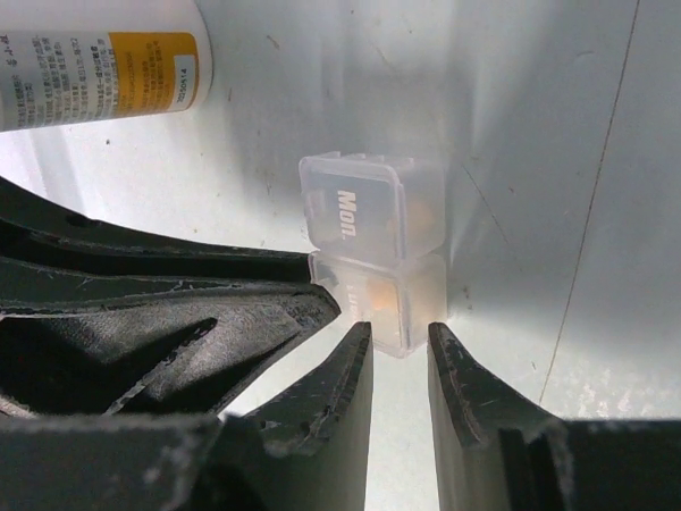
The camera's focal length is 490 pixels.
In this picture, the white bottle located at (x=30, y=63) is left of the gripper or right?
Left.
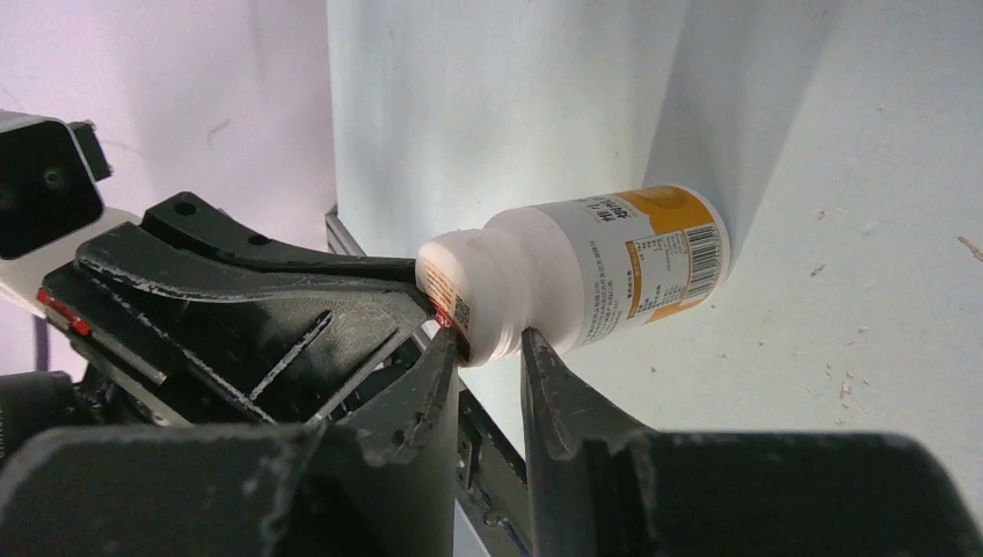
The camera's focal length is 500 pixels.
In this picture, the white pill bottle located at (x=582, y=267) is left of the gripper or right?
Right.
